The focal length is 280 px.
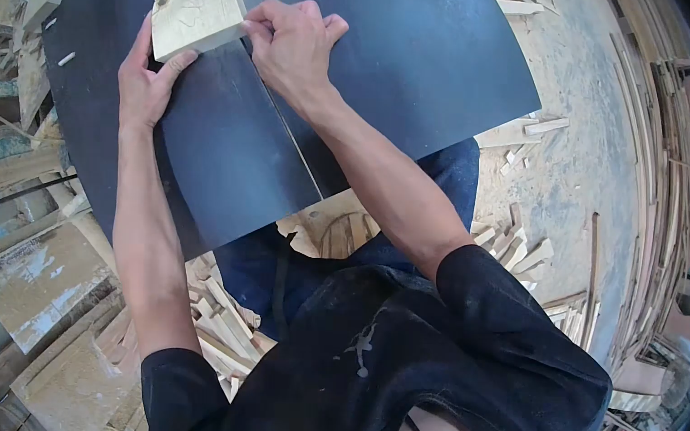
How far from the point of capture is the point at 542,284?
4.147 feet

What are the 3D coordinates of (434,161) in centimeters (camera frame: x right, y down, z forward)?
(17.9, -10.7, 52.8)

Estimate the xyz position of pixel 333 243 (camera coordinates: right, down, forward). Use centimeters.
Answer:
(-3.8, 9.2, 93.0)

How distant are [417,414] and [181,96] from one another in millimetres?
411

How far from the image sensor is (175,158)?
0.308 m

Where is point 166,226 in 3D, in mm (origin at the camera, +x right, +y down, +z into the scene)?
(-196, 11, 264)

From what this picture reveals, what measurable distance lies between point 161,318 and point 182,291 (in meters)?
0.054

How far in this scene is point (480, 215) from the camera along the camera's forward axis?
1.131 meters

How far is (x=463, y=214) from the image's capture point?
512 millimetres

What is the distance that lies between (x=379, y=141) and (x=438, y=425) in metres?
0.256

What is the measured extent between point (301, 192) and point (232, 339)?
1.039 metres

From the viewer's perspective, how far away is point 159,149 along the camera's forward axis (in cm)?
30.4

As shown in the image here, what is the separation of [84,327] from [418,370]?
1396 millimetres

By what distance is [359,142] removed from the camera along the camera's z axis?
26.3 centimetres

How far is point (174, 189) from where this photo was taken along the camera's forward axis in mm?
318

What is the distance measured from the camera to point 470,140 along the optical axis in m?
0.528

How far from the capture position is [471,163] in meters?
0.511

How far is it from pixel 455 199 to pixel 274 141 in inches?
14.16
